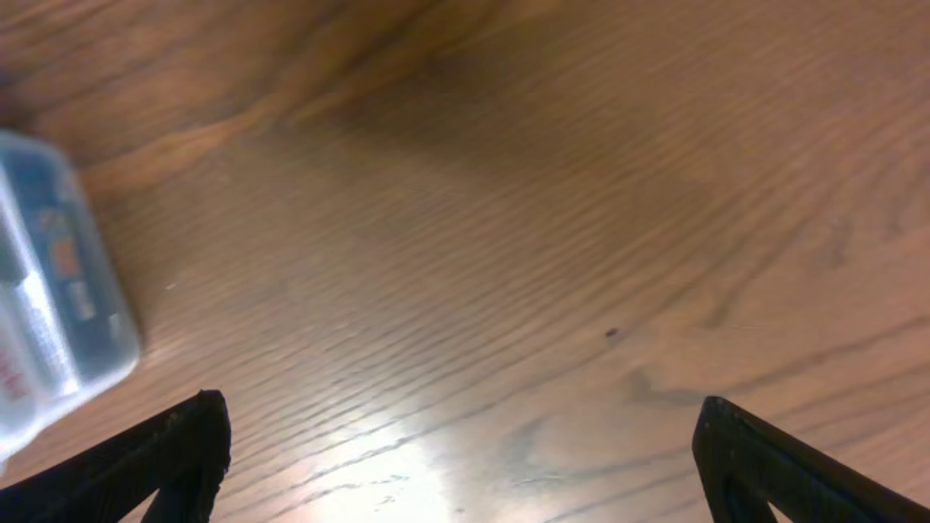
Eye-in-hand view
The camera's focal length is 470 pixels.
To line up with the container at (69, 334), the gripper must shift left.
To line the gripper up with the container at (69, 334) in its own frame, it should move 15.2 cm to the left and 3.0 cm down.
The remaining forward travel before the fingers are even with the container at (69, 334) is 7.9 cm.
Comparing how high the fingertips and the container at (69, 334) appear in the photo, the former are lower.
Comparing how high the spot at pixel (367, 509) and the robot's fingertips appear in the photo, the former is lower.
